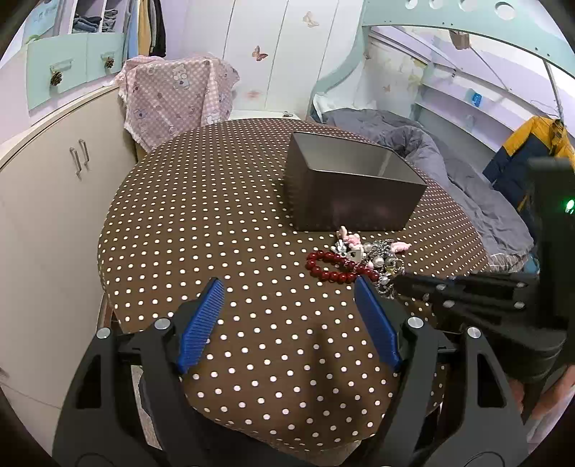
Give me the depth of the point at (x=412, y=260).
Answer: about 21.1 centimetres
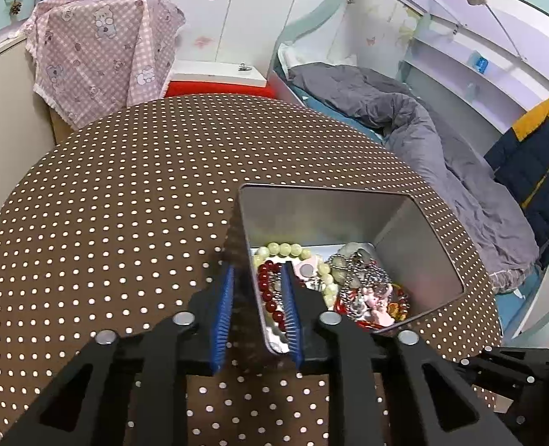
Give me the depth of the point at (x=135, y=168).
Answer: about 21.3 centimetres
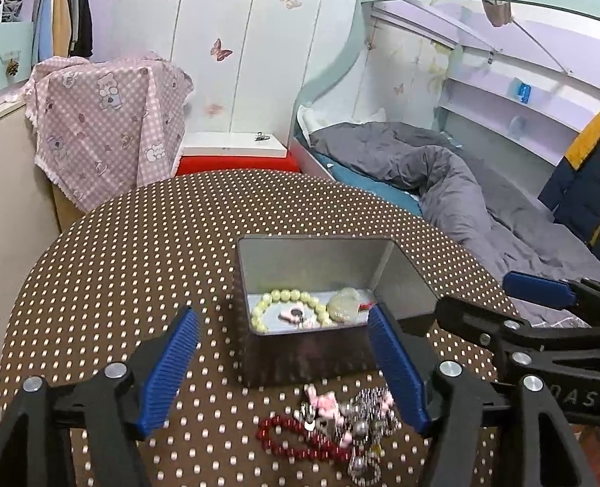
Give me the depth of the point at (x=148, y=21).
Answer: about 115.6 centimetres
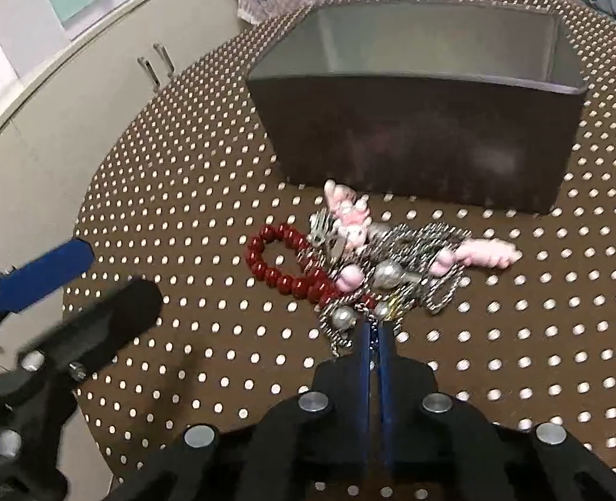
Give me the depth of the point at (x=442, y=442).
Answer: about 6.6 centimetres
